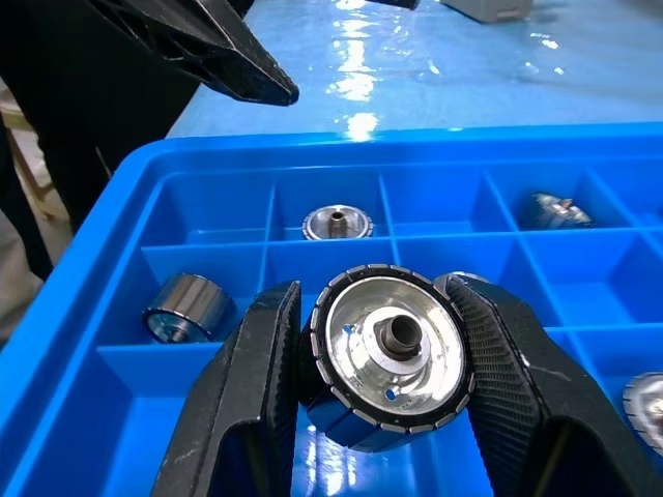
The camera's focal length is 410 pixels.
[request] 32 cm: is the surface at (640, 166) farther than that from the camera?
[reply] no
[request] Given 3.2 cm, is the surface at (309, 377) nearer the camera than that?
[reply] no
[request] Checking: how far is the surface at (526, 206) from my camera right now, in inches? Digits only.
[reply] 8.0
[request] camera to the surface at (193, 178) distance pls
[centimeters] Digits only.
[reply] 19.2
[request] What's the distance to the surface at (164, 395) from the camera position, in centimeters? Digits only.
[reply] 15.2
